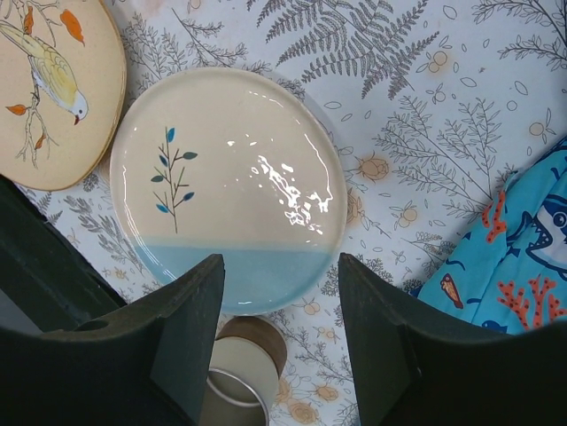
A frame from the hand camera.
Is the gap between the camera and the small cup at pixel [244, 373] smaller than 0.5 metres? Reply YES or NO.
YES
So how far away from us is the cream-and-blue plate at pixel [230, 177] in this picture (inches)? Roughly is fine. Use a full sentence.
The cream-and-blue plate at pixel [230, 177] lies at roughly 11 inches from the camera.
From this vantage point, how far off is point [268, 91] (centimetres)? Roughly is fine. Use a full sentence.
The camera sees point [268, 91] at a depth of 26 centimetres.
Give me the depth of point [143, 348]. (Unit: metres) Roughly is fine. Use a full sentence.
Seen from the camera, point [143, 348] lies at a depth of 0.06 metres.
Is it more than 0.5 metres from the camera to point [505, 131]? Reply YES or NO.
NO
